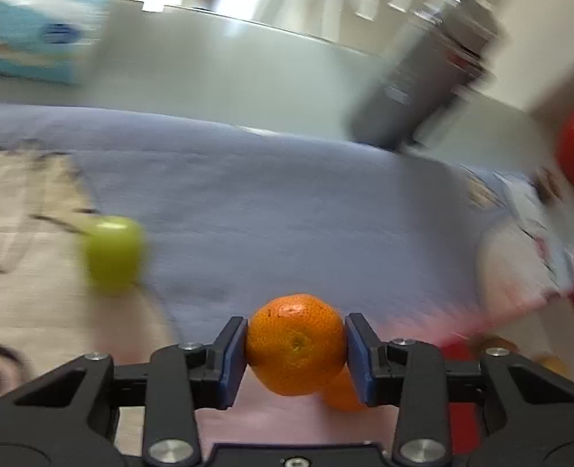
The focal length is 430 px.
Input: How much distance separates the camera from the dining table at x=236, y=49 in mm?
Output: 454
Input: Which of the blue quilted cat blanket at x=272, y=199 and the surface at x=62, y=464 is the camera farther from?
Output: blue quilted cat blanket at x=272, y=199
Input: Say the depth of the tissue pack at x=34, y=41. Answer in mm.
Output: 299
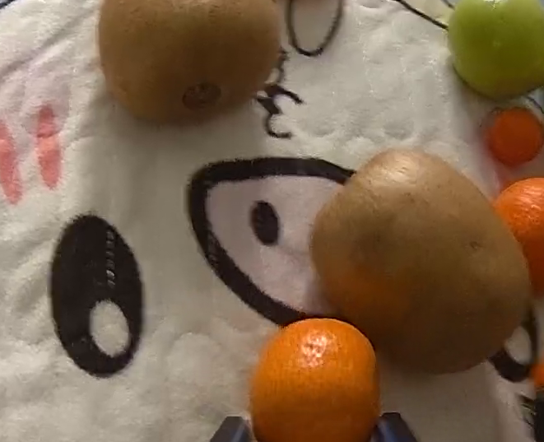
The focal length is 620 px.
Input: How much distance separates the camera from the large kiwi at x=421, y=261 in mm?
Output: 156
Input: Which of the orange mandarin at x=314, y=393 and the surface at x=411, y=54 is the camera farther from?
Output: surface at x=411, y=54
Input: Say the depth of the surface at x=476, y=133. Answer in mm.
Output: 232
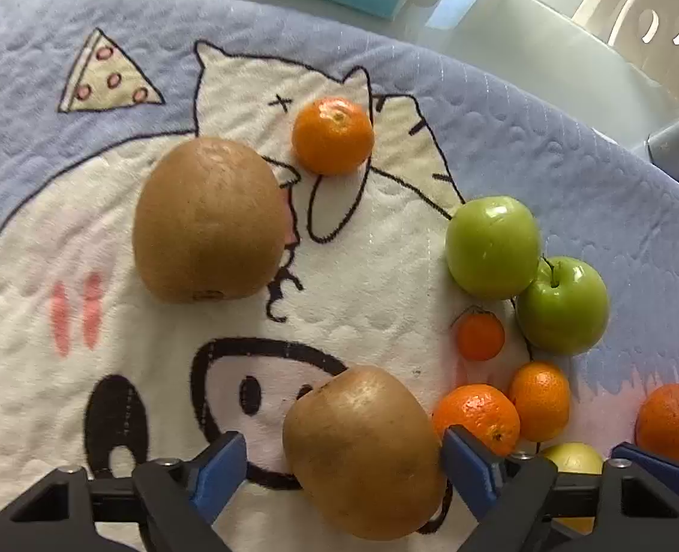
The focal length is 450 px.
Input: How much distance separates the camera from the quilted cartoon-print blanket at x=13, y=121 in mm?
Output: 167
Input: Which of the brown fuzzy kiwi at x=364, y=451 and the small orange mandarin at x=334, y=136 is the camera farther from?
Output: small orange mandarin
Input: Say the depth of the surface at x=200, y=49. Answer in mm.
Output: 203
